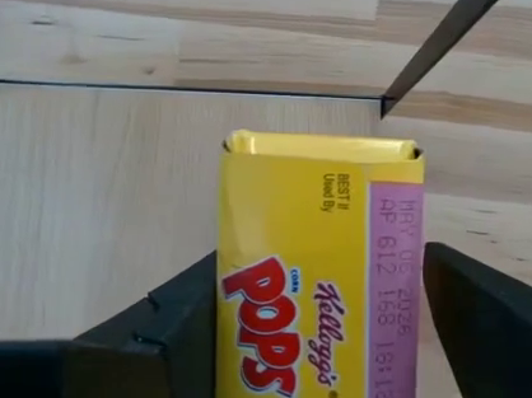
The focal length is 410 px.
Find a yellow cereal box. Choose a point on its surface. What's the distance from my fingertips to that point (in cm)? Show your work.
Where the fingertips would meet: at (338, 260), depth ≈ 10.9 cm
Yellow cereal box: at (321, 329), depth ≈ 7.9 cm
Forward = object depth - fingertip depth = 7.9 - 10.9 = -3.0 cm
Right of the fingertips ≈ -0.6 cm
Down from the fingertips ≈ 0.8 cm
Straight-line distance = √(forward² + right² + down²) = √((-3.0)² + (-0.6)² + 0.8²) = 3.2 cm
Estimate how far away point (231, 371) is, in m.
0.079
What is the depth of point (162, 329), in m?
0.062
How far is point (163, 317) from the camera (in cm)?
6.7
